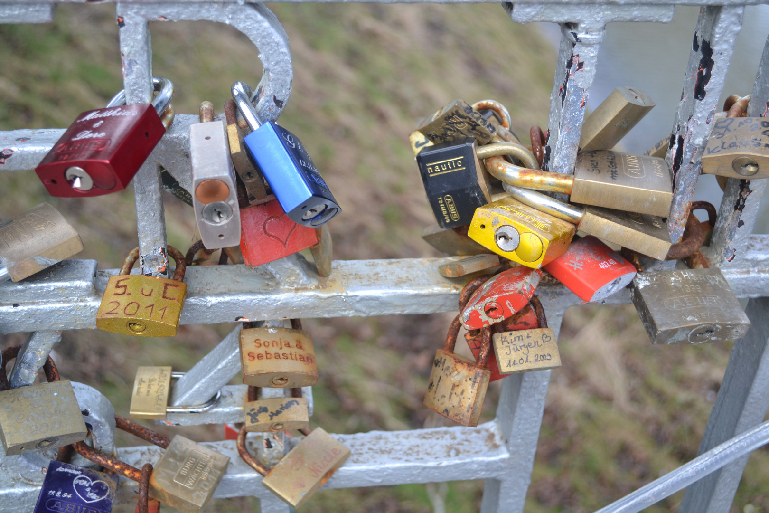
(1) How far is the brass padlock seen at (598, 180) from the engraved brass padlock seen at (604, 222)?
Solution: 0.018 metres
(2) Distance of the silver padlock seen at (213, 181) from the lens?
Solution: 0.336 metres
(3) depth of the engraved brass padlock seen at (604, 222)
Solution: 0.382 metres
